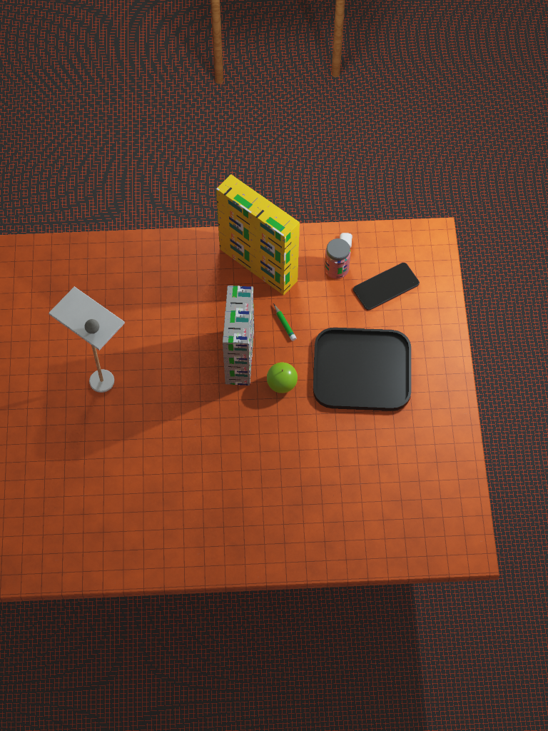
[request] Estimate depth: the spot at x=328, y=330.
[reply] 11.1 ft
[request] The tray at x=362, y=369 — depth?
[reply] 10.9 ft
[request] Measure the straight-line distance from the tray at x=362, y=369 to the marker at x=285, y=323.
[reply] 0.7 ft
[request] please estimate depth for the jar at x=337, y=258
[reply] 11.1 ft
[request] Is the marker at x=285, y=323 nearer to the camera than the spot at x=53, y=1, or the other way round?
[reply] the marker at x=285, y=323
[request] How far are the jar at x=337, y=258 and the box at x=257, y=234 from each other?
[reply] 0.7 ft
